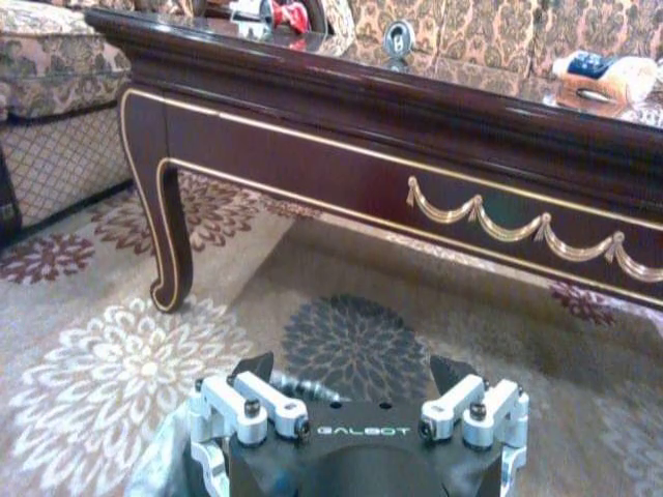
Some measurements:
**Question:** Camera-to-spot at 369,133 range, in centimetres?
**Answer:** Estimated at 55.7 cm.

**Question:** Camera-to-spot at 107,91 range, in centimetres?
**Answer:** Estimated at 101.5 cm.

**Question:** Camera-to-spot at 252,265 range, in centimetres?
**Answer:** Estimated at 103.4 cm.

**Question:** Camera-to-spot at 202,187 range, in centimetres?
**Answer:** Estimated at 137.3 cm.

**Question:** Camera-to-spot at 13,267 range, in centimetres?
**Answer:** Estimated at 87.6 cm.

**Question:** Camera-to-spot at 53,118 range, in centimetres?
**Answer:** Estimated at 92.3 cm.

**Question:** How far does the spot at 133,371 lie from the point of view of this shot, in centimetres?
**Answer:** 69.6 cm from the camera.

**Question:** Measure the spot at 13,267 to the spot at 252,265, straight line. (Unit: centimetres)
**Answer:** It comes to 60.8 cm.

